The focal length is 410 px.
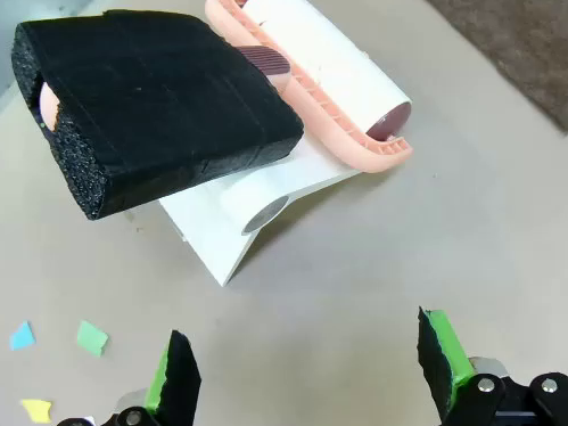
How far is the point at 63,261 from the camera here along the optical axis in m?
0.266

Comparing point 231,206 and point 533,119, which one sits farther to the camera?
point 533,119

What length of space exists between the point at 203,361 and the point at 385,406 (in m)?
0.115

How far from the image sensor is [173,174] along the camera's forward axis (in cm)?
11.0

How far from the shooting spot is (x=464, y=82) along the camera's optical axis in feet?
0.781

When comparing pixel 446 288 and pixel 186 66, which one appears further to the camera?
pixel 446 288

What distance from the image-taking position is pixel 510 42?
8.93 inches

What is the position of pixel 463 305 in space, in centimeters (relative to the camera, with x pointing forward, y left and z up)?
(22.1, -10.5, -5.4)

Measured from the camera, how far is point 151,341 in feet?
0.814

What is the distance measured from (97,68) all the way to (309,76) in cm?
10.2

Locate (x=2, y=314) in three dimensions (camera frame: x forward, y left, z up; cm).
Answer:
(27.1, 22.8, -7.9)

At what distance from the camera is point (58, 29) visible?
0.113 meters

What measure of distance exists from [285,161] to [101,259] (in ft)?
0.551

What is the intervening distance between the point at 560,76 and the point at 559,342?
17.0cm

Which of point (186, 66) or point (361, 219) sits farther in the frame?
point (361, 219)

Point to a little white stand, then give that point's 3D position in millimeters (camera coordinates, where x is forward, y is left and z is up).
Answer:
(250, 211), at (152, 12, 1)

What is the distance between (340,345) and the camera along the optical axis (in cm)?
22.9

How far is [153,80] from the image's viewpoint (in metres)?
0.121

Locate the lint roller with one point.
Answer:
(319, 68)
